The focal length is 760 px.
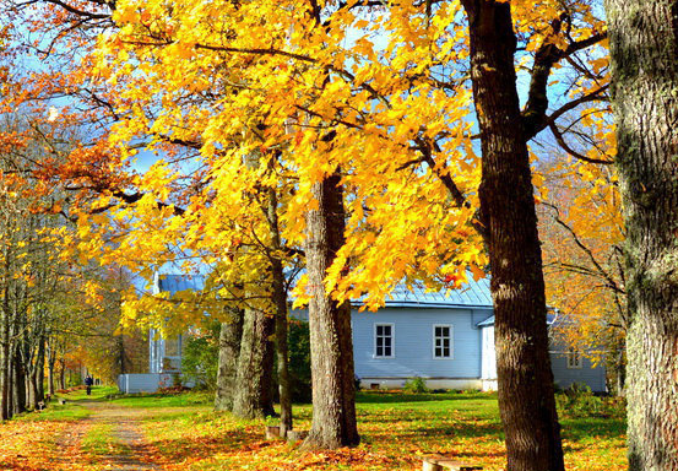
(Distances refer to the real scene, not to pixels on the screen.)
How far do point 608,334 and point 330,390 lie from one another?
54.3 ft

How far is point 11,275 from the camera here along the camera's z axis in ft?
67.6

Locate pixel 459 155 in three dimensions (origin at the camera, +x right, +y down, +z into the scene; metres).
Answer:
(1.24, -0.83, 8.14)

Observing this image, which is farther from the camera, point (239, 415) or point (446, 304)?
point (446, 304)

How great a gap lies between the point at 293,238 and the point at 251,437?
18.4 feet

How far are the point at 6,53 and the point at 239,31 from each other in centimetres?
1080

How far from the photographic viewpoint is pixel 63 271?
87.4 feet

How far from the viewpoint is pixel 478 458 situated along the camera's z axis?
11577 mm

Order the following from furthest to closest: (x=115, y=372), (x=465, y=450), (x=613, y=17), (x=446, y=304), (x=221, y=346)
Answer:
(x=115, y=372) > (x=446, y=304) > (x=221, y=346) > (x=465, y=450) > (x=613, y=17)

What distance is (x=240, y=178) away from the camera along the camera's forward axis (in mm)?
8705

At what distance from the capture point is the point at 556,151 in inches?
1085

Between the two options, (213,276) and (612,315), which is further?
(612,315)

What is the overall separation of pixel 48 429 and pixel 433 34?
1610cm

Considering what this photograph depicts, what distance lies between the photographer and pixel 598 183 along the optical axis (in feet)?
31.9

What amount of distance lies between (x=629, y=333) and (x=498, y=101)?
2687 mm

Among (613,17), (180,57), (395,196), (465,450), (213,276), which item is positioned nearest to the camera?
(613,17)

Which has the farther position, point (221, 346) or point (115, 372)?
point (115, 372)

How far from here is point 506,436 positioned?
707 centimetres

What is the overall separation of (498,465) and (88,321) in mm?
31702

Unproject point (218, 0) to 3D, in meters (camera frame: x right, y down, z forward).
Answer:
(-1.28, -2.48, 8.04)

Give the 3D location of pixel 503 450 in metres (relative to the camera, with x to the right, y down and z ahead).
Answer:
(2.68, 3.55, 12.68)

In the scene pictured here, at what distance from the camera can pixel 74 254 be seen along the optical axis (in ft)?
53.8

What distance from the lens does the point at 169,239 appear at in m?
13.9
